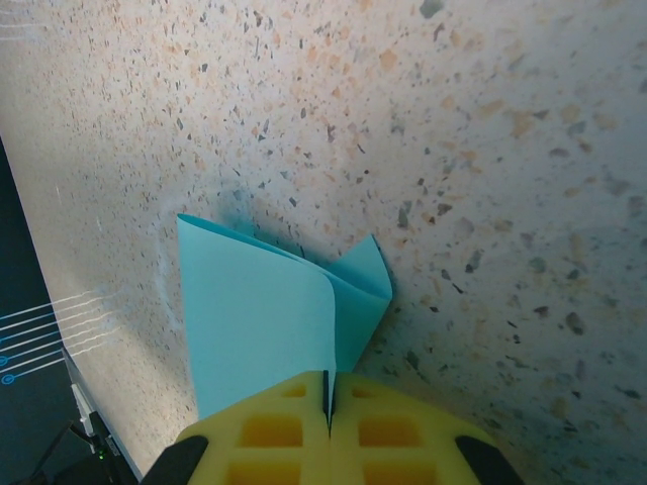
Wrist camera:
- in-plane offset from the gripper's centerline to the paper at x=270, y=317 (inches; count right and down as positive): (-0.7, -0.1)
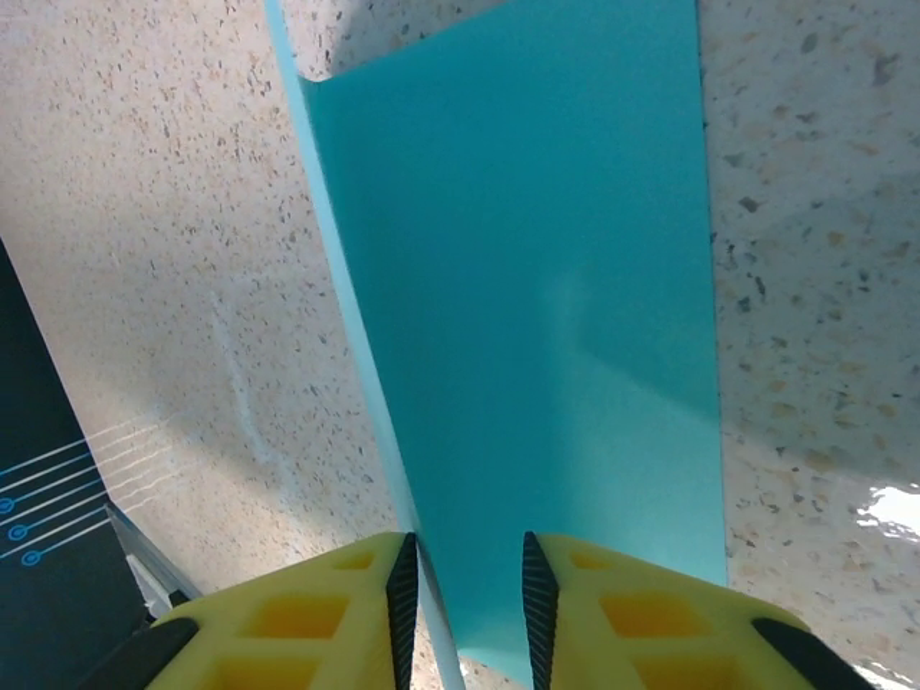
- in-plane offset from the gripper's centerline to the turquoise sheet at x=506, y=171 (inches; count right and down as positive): (0.3, -2.1)
